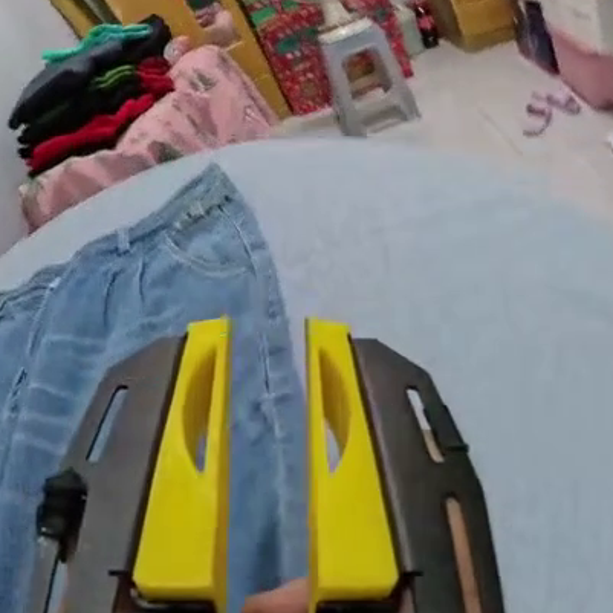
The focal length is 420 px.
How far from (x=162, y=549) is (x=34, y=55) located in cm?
217.6

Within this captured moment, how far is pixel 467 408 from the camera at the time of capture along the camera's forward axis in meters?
0.204

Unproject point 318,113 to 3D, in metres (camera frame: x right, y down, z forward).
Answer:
(0.088, -1.151, 2.423)

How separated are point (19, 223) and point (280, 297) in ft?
4.610

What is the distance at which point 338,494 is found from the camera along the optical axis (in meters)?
0.072

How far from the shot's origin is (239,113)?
5.672ft

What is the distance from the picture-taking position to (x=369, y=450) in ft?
0.263

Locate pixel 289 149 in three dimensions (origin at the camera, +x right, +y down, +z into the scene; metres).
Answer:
(-0.016, -0.175, 0.456)

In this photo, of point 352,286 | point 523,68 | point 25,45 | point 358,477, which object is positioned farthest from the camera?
point 523,68

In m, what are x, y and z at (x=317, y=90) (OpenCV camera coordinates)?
(0.081, -1.276, 2.367)

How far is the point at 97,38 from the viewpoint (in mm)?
1235

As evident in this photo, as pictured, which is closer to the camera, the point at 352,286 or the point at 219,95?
the point at 352,286

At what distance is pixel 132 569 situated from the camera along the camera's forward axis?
5.6cm

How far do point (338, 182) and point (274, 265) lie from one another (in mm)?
105

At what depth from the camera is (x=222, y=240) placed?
0.376 meters

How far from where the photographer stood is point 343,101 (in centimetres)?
200.1

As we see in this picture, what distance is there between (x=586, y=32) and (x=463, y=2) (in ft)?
3.236

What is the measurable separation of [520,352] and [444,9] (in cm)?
292.1

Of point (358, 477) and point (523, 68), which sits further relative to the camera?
point (523, 68)

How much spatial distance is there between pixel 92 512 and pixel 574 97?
232.6 centimetres

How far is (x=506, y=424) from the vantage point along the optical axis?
193 mm

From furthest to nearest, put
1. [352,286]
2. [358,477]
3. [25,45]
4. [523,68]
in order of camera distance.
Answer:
1. [523,68]
2. [25,45]
3. [352,286]
4. [358,477]

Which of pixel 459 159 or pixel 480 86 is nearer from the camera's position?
pixel 459 159
